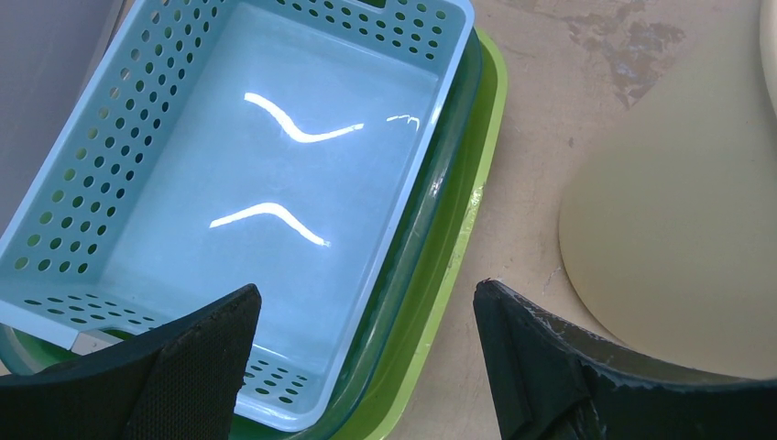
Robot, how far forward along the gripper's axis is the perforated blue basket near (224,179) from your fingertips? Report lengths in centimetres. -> Approx. 16.1 centimetres.
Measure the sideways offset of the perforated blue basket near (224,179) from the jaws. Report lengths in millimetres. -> Roughly 130 millimetres left.
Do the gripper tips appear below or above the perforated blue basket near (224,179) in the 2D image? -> The gripper tips appear below the perforated blue basket near (224,179) in the 2D image.
